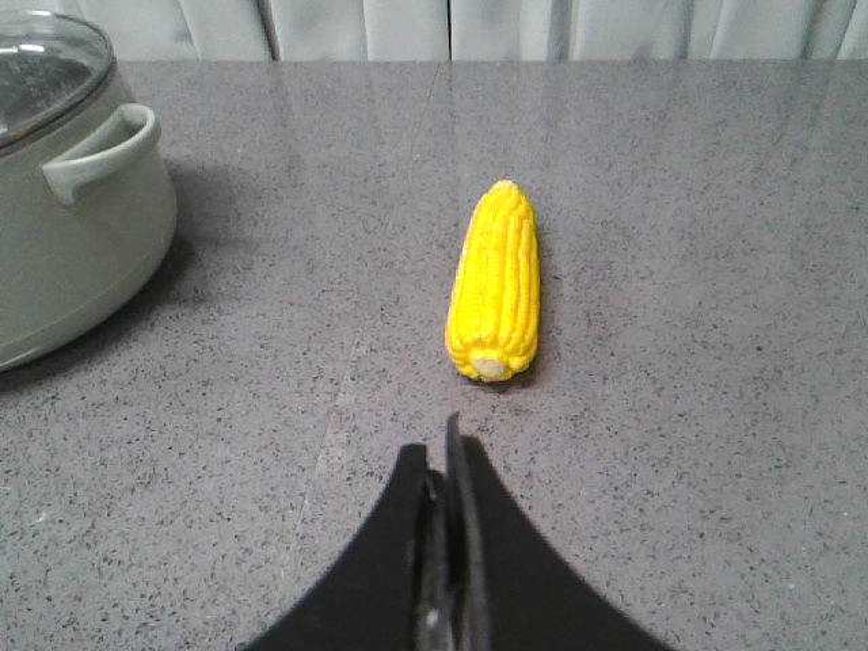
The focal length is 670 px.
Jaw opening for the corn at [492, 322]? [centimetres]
4.9
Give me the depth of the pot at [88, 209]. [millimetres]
372
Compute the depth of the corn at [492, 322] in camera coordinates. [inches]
13.9
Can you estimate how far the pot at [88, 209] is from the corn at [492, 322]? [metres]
0.231
